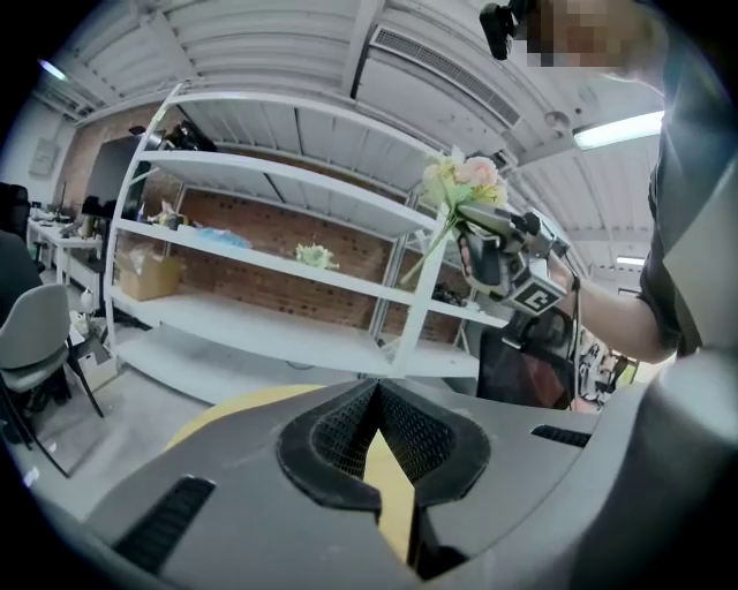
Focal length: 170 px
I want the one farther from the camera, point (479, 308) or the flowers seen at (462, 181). Point (479, 308).
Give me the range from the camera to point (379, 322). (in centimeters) Depth: 147.9 centimeters.
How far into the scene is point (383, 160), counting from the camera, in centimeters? It's 104.0 centimeters away.
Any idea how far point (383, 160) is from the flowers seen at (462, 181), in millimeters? 1124 millimeters or so.
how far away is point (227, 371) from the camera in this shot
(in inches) Close to 36.8 inches.
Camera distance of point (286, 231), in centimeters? It's 127.6 centimeters away.
